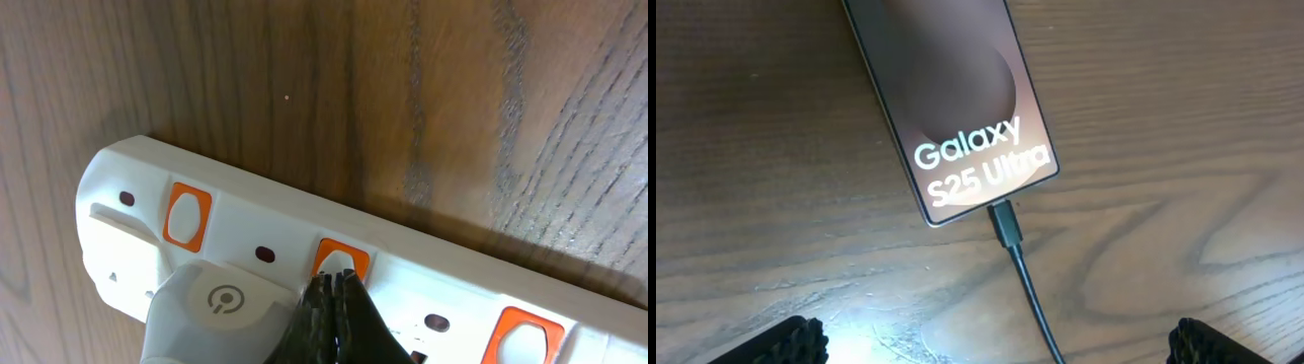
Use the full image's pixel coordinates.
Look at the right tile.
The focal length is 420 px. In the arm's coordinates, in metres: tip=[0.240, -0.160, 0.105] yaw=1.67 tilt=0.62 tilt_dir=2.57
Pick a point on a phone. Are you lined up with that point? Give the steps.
Phone: at (949, 81)
Spot straight below the gripper: (897, 268)
Error right in the image ≈ 0.021 m
Error up in the image ≈ 0.090 m
Image right, in the arm's axes = (cos(yaw), sin(yaw)) = (cos(1.67), sin(1.67)) = (-0.099, 0.995)
Image up, in the arm's axes = (-sin(yaw), cos(yaw)) = (-0.995, -0.099)
Move = error right * image right + error up * image up = 0.021 * (-0.099, 0.995) + 0.090 * (-0.995, -0.099) = (-0.092, 0.012) m
New position = tip + move = (0.240, -0.160) + (-0.092, 0.012) = (0.148, -0.148) m
Length of the move = sqrt((-0.092)^2 + 0.012^2) = 0.093 m
Lined up (within 0.02 m)? 0.093 >= 0.02, so no
